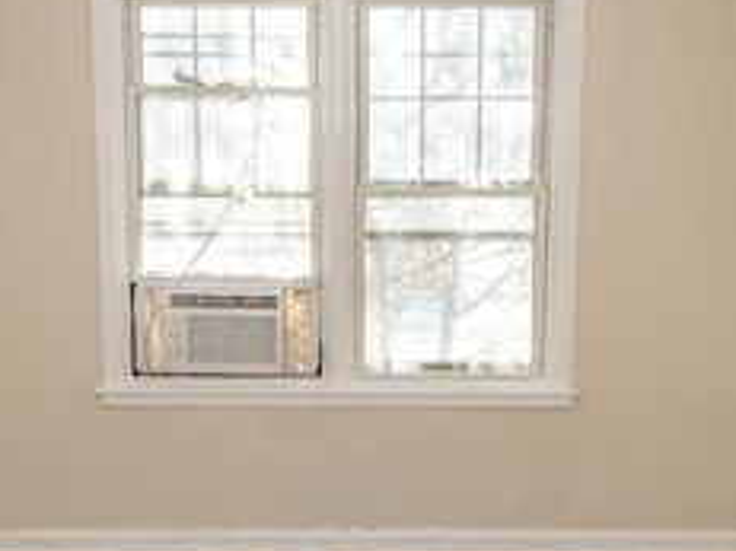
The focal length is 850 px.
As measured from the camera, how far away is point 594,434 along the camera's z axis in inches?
125

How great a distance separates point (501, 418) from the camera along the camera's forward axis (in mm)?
3168

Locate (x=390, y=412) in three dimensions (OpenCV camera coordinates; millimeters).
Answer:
(80, 511, 3165)

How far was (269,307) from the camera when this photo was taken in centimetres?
314

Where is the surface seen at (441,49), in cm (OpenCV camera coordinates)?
(26, -82, 309)

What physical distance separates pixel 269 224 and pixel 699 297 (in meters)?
1.61

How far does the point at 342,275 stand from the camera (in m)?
3.12

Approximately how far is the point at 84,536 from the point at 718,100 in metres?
2.82

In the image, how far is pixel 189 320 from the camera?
3130 mm

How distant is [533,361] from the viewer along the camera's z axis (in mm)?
3222

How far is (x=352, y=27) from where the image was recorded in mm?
3024

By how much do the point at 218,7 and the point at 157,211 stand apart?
0.77 metres

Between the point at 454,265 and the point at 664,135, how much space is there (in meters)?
0.88

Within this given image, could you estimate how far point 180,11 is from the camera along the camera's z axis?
306 cm

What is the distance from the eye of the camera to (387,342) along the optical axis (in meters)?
3.22

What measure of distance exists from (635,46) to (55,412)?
2.48 meters

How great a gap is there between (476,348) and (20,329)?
5.54 ft

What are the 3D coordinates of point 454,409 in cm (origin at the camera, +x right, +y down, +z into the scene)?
(32, 50, 316)
